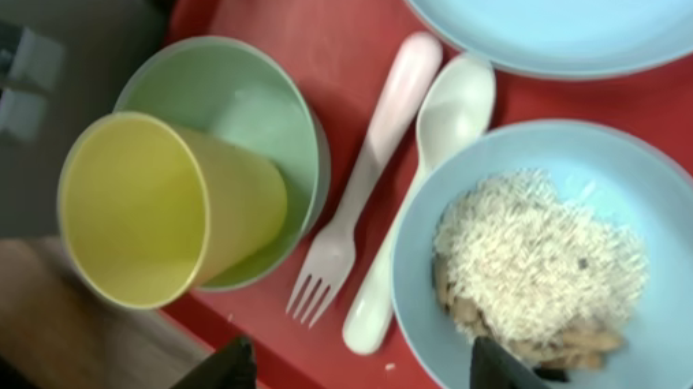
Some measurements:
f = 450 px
Point (454, 146): less than 10 centimetres from camera?
No.
Does point (75, 51) lie beyond 40 centimetres of the camera?
No.
How far is point (487, 30) away from point (656, 94) in centimeters?
7.9 centimetres.
What's the spatial distance between point (75, 51) and point (213, 53) in centimeters?
8.3 centimetres.
Report the point-to-point distance between point (211, 336) and point (454, 146). (Unit: centimeters)
17.3 centimetres.
Depth reading at point (84, 346) in centimeters?
31.2 centimetres.
Compare the depth of point (211, 336) and point (487, 30). Which is farther?
Point (211, 336).
If I'm looking through this camera, how far away is point (656, 94) in centimeters?
18.7 centimetres.
